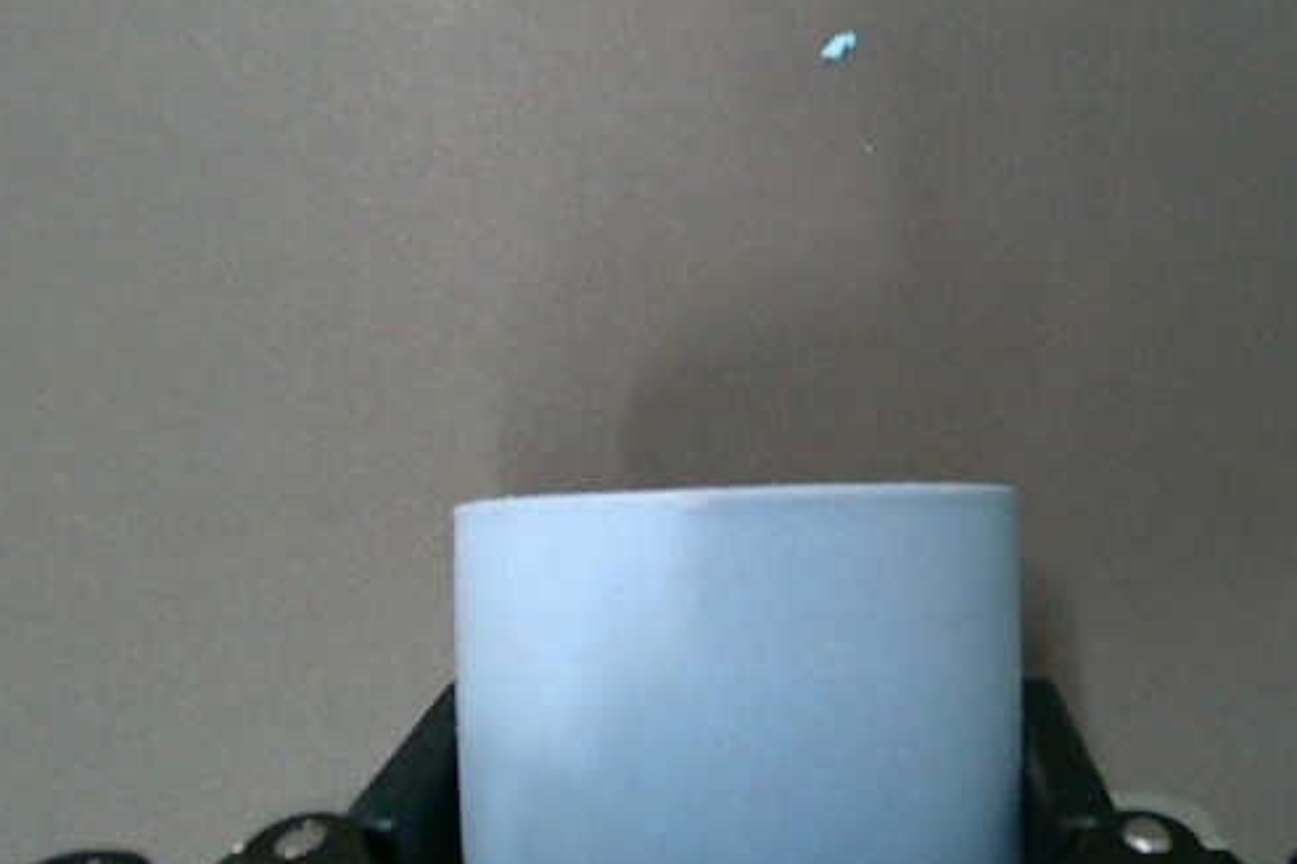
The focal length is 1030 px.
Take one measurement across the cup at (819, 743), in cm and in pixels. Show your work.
Actual size ≈ 6.6 cm
Edge pixels: (461, 749), (1021, 740)
Apparent size = √((1021 − 461)² + (749 − 740)²) = 560 px
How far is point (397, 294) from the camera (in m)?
0.19
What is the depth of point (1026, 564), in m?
0.19
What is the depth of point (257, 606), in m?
0.18
